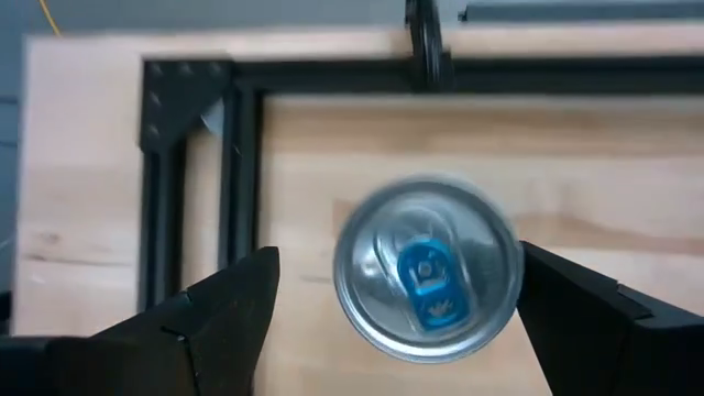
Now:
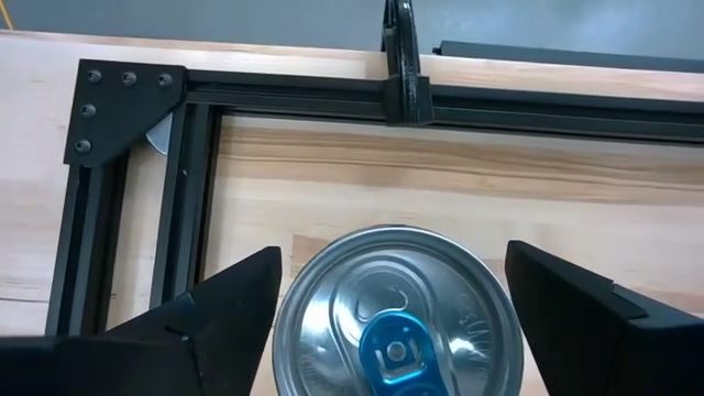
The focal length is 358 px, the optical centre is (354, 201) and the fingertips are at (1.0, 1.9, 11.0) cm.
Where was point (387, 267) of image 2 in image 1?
[416, 209]
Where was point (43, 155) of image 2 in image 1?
[117, 145]
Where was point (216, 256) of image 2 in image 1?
[268, 221]
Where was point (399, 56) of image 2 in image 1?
[422, 33]
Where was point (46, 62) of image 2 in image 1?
[112, 61]
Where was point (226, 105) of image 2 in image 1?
[267, 88]
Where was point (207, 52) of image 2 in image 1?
[247, 41]
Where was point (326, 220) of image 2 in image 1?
[361, 183]
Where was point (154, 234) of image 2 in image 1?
[216, 206]
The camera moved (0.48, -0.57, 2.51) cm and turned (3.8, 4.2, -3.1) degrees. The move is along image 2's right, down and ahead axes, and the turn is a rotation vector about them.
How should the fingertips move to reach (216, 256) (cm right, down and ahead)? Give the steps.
Same point in image 1: (268, 221)
Lens distortion: small, but the point shifts too little to triangulate reliably
Depth by eye: about 20.4 cm
Right of the camera = (x - centre x) * depth / focal length = (216 - 354) * 20.4 / 358 = -7.9 cm
Down from the camera = (y - centre y) * depth / focal length = (256 - 201) * 20.4 / 358 = 3.1 cm
From the fingertips = (right, down, depth) - fingertips = (-7.9, 3.1, 20.4) - (1.0, 1.9, 11.0) = (-8.9, 1.2, 9.4) cm
Would the fingertips close on that exact spot? no
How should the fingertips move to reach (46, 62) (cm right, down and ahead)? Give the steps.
Same point in image 1: (112, 61)
Lens distortion: small
Corrected for the turn = (112, 61) rotated by (-3.8, -4.2, 3.1) degrees = (86, 67)
Disparity in x = 86 - 46 = 40 px
Pixels from centre = 86 - 354 = -268 px
Depth = (focal length * move right - pixels from centre * move ahead) / disparity = (358 * 0.48 - (-268) * 2.51) / 40 = (171.84 - (-672.68)) / 40 = 844.52 / 40 = 21.1 cm
Right of the camera: about -18.4 cm
Down from the camera: about -8.3 cm
From the fingertips = (right, down, depth) - fingertips = (-18.4, -8.3, 21.1) - (1.0, 1.9, 11.0) = (-19.4, -10.2, 10.1) cm
Would the fingertips close on that exact spot? no
